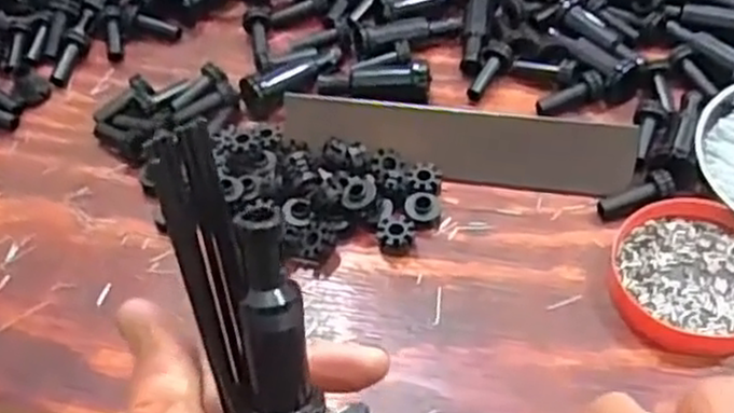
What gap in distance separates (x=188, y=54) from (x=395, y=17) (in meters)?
0.136

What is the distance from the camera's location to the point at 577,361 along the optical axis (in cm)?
36.6

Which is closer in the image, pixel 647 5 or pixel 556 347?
pixel 556 347

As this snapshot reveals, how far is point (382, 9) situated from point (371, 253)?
0.589 ft

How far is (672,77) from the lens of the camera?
0.483m

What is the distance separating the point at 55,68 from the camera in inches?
20.69

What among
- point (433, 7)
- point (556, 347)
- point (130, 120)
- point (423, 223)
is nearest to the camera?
point (556, 347)

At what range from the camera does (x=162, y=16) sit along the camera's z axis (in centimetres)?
55.1

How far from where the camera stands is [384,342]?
382mm

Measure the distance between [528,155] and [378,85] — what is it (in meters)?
0.097

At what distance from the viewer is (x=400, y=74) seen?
1.584 feet

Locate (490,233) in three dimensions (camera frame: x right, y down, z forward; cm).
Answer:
(6.4, 1.4, 42.3)

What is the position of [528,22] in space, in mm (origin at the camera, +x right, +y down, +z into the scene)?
(101, -115, 518)

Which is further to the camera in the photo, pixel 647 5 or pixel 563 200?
pixel 647 5

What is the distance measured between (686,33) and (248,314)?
1.249ft

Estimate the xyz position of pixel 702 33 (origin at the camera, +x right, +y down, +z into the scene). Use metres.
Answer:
(0.200, -0.102, 0.490)

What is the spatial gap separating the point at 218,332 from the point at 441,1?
36.2 cm

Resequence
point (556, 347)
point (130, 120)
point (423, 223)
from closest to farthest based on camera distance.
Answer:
point (556, 347) → point (423, 223) → point (130, 120)

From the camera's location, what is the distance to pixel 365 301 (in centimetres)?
40.0

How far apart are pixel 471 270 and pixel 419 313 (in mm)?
37

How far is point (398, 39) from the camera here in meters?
0.506

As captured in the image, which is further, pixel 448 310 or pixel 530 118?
pixel 530 118

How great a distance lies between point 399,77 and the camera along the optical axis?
0.483 m
